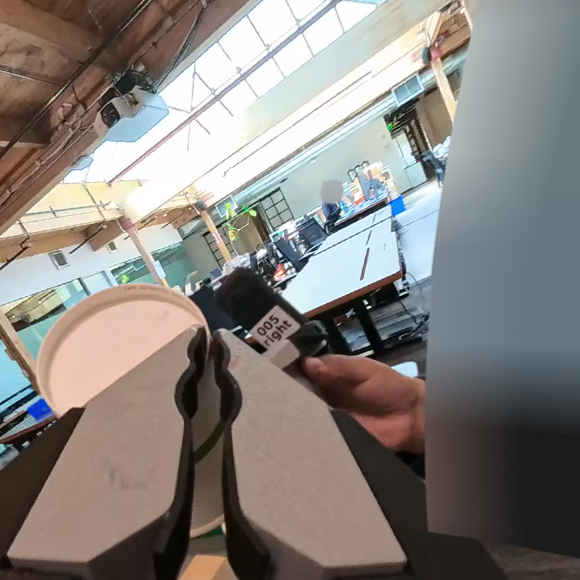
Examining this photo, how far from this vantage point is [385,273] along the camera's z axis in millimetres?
1946

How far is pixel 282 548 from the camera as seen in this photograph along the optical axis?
6.1 cm

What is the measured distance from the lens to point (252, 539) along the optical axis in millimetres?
62

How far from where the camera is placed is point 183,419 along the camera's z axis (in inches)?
3.42

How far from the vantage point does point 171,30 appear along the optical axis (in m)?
4.285

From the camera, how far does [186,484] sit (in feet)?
0.226

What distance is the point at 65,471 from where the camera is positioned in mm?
67

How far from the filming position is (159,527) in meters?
0.060

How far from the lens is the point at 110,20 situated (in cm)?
406.5
